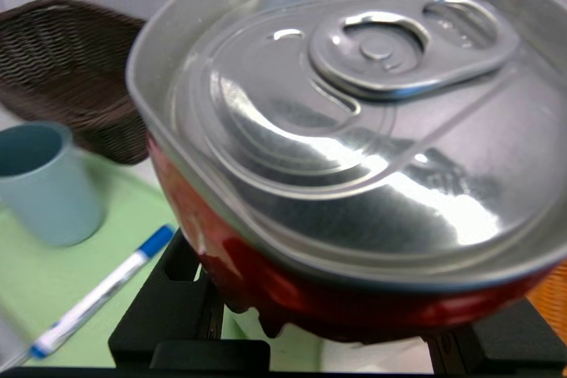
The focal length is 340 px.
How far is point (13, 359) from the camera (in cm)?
25.7
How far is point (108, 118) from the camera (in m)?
0.329
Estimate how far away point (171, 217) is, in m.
0.370
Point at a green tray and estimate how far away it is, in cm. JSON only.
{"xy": [37, 277], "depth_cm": 31.4}
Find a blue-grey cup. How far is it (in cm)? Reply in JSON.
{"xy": [25, 161], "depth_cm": 30.7}
